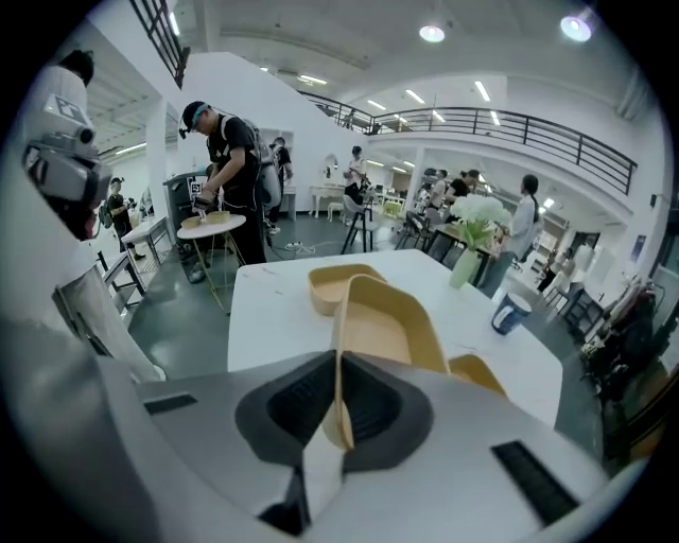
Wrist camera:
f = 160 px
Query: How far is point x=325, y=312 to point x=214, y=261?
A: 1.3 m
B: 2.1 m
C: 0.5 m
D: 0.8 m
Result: B
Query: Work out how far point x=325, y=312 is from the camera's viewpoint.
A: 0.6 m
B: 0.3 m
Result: B
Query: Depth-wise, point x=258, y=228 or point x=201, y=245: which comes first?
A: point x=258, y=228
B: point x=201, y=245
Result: A
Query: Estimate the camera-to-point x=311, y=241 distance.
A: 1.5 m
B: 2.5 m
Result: B
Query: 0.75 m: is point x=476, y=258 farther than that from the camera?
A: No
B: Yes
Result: A
